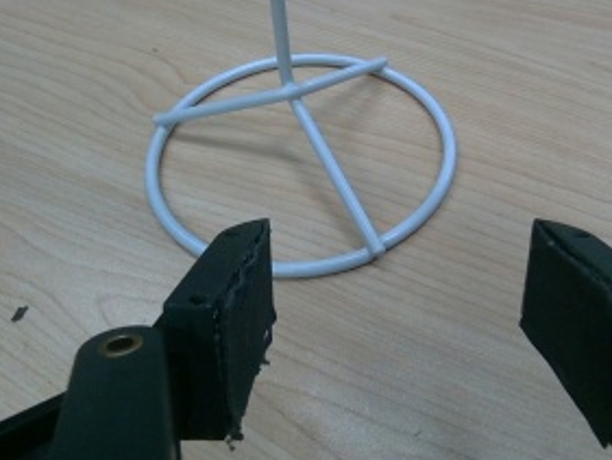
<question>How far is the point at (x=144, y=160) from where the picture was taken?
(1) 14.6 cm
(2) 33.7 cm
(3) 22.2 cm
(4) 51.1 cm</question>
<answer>3</answer>
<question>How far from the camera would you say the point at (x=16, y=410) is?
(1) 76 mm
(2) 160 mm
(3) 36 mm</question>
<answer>2</answer>
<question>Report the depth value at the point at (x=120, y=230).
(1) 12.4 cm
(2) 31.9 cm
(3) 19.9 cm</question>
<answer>3</answer>
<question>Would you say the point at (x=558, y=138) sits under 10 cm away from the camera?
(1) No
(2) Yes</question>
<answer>1</answer>
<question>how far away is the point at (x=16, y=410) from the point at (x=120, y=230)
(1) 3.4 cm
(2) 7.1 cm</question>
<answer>2</answer>
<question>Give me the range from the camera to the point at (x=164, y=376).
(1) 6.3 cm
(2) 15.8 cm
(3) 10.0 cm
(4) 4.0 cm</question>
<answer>1</answer>
